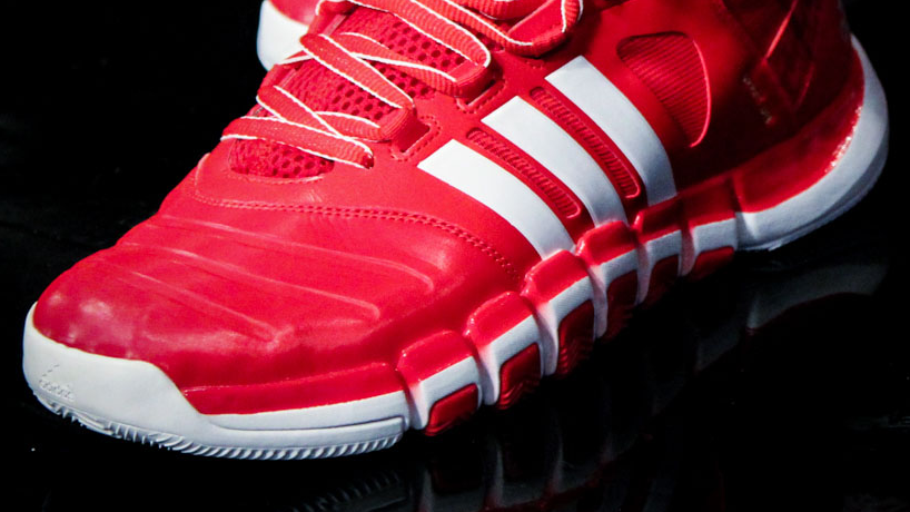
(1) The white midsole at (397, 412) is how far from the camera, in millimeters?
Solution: Around 605 millimeters.
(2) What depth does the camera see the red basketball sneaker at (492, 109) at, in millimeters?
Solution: 648 millimeters, roughly.
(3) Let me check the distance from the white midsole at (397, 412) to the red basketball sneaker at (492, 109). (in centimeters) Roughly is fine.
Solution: approx 10 centimeters
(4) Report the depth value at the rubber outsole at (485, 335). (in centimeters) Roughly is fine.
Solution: I'd estimate 62 centimeters.
